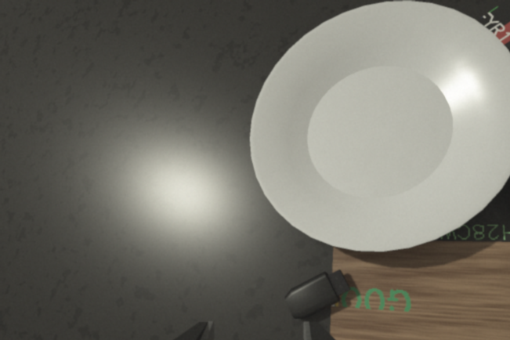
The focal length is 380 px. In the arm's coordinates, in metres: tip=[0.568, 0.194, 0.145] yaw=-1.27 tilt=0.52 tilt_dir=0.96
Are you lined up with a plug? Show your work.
Plug: at (316, 294)
Spot straight below the gripper: (324, 320)
Offset right in the image ≈ -0.002 m
Offset up in the image ≈ 0.016 m
Image right, in the arm's axes = (cos(yaw), sin(yaw)) = (cos(-1.27), sin(-1.27)) = (0.296, -0.955)
Image up, in the arm's axes = (-sin(yaw), cos(yaw)) = (0.955, 0.296)
Move = offset right * image right + offset up * image up = -0.002 * (0.296, -0.955) + 0.016 * (0.955, 0.296) = (0.015, 0.007) m
Goal = tip + move = (0.568, 0.194) + (0.015, 0.007) = (0.583, 0.201) m
Distance to move = sqrt(0.015^2 + 0.007^2) = 0.017 m
Lined up (within 0.02 m)? 0.017 < 0.02, so yes
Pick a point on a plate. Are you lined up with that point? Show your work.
Plate: at (388, 126)
Spot straight below the gripper: (324, 320)
Offset right in the image ≈ 0.047 m
Offset up in the image ≈ 0.125 m
Image right, in the arm's axes = (cos(yaw), sin(yaw)) = (cos(-1.27), sin(-1.27)) = (0.296, -0.955)
Image up, in the arm's axes = (-sin(yaw), cos(yaw)) = (0.955, 0.296)
Move = offset right * image right + offset up * image up = 0.047 * (0.296, -0.955) + 0.125 * (0.955, 0.296) = (0.133, -0.008) m
Goal = tip + move = (0.568, 0.194) + (0.133, -0.008) = (0.701, 0.186) m
Distance to move = sqrt(0.133^2 + (-0.008)^2) = 0.133 m
Lined up (within 0.02 m)? 0.133 >= 0.02, so no
